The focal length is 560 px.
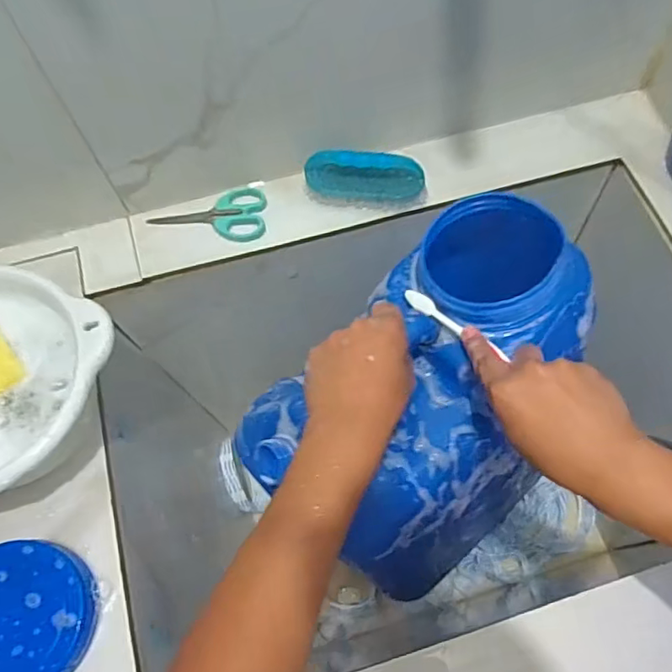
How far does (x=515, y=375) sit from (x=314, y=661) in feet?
1.974

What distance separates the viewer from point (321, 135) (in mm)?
696

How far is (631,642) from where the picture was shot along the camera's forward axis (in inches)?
15.40

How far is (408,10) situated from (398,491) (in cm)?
52.3

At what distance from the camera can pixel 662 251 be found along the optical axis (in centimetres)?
57.9

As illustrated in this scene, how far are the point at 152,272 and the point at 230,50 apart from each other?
0.220 metres

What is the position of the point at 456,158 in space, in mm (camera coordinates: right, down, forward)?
(136, -188, 639)

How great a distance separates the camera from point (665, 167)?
60.8cm

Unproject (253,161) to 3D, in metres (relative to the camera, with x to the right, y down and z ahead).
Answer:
(-0.090, -0.189, 0.671)

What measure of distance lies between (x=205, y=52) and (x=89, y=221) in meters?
0.226

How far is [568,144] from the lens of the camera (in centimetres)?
63.7

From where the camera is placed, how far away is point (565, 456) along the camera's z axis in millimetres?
323

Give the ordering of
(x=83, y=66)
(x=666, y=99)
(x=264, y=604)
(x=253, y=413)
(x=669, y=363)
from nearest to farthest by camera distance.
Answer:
(x=264, y=604) → (x=253, y=413) → (x=83, y=66) → (x=669, y=363) → (x=666, y=99)

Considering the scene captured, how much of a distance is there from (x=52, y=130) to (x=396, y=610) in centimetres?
71.7

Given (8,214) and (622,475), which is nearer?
(622,475)

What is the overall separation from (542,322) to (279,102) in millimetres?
403

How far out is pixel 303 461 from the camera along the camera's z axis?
0.351 m

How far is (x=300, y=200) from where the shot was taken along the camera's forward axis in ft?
2.058

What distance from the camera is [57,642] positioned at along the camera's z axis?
408mm

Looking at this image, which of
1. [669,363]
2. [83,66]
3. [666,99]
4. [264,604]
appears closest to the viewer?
[264,604]

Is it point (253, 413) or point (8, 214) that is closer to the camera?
point (253, 413)

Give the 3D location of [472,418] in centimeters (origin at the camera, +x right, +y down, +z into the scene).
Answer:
(11.3, 6.9, 44.2)

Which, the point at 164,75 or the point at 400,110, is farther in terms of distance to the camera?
the point at 400,110
